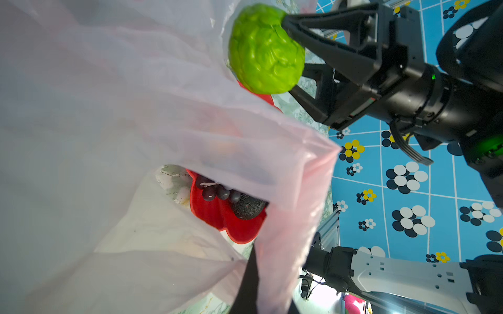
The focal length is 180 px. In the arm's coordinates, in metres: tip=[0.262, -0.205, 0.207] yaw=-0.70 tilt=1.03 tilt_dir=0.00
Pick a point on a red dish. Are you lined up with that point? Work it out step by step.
Red dish: pixel (213, 212)
Where the gripper would land if it went straight down: (259, 247)
Offset right in the image: about 0.090 m (measured in the arm's xy plane; from this camera angle, the point appears left of the landing spot)
Offset up in the image: about -0.018 m (measured in the arm's xy plane; from this camera angle, the point appears above the landing spot)
Image right, in the arm's axes = (cos(yaw), sin(yaw)) = (cos(-0.70), sin(-0.70)) = (0.765, -0.644)
Image up, in the arm's axes = (-sin(yaw), cos(yaw)) = (0.644, 0.765)
Move = offset right * image right + offset up * image up = 0.090 * (0.765, -0.644) + (-0.018) * (0.644, 0.765) = (0.057, -0.072) m
Goal = tip + move = (0.262, -0.205) + (0.057, -0.072) = (0.319, -0.277) m
Distance to move = sqrt(0.057^2 + (-0.072)^2) = 0.092 m
Lined up (within 0.02 m)? 0.092 >= 0.02, so no
